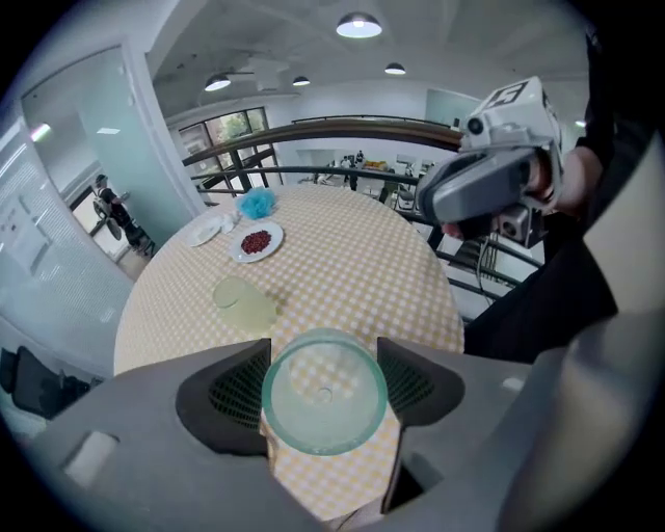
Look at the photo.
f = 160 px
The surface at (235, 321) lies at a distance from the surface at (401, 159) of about two hundred seven inches.
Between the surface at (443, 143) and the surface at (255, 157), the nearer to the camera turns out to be the surface at (443, 143).
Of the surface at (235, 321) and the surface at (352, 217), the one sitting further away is the surface at (352, 217).
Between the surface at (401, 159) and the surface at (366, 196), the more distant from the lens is the surface at (401, 159).
